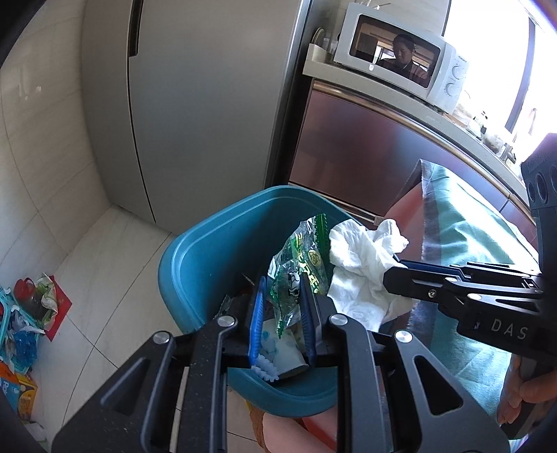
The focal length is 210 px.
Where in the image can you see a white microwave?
[400,52]

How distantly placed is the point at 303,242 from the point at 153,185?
29.10 inches

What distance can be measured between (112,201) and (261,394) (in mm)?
1179

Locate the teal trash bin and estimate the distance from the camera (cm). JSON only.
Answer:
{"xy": [195, 265], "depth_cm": 19.2}

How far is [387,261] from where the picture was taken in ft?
0.447

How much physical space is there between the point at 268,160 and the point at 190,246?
1.227 ft

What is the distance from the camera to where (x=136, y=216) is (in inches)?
35.47

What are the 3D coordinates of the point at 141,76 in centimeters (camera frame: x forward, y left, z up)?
(38.9, 39.0, 41.7)

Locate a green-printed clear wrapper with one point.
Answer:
(302, 268)

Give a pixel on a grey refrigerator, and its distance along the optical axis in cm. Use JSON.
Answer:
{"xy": [209, 105], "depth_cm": 42.9}

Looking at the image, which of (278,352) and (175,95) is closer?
(278,352)

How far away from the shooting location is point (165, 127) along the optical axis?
497mm

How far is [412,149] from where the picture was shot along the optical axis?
0.440 meters

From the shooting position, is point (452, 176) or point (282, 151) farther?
point (282, 151)

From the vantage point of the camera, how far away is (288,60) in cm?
32.7

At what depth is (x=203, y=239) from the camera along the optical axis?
0.621ft

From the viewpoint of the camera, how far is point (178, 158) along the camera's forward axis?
56.3cm

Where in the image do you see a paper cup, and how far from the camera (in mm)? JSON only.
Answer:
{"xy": [282, 352], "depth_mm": 215}

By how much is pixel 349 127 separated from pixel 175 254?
0.476 m

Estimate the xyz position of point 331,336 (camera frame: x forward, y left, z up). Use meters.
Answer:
(0.073, -0.019, -0.042)

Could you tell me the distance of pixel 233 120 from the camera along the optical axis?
445mm
